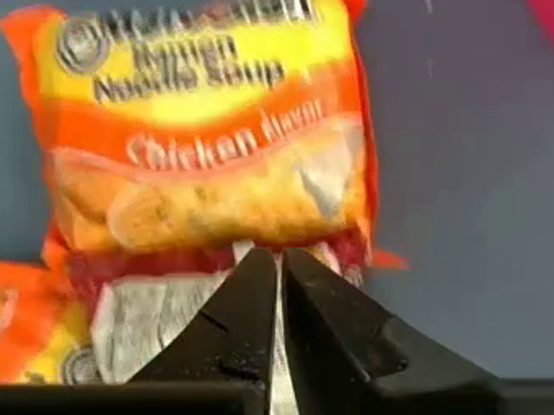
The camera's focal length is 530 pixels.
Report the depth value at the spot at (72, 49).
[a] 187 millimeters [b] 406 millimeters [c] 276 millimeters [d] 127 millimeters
a
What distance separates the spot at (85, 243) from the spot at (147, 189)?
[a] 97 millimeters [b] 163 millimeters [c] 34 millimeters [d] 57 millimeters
c
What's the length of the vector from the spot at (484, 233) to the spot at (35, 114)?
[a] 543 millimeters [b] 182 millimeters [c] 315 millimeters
b
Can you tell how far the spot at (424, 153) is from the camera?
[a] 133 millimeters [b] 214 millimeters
b
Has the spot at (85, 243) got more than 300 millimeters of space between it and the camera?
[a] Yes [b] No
b
